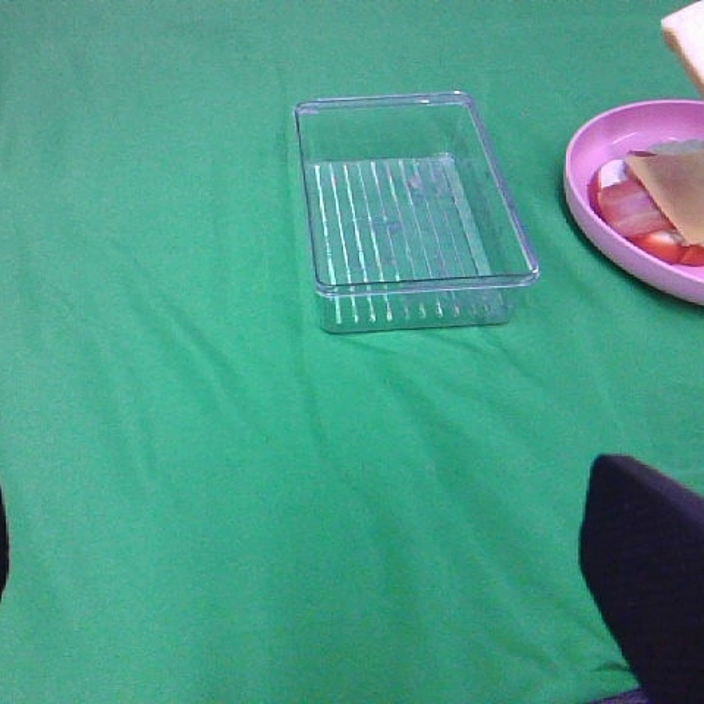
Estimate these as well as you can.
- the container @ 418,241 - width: 14 cm
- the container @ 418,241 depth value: 51 cm
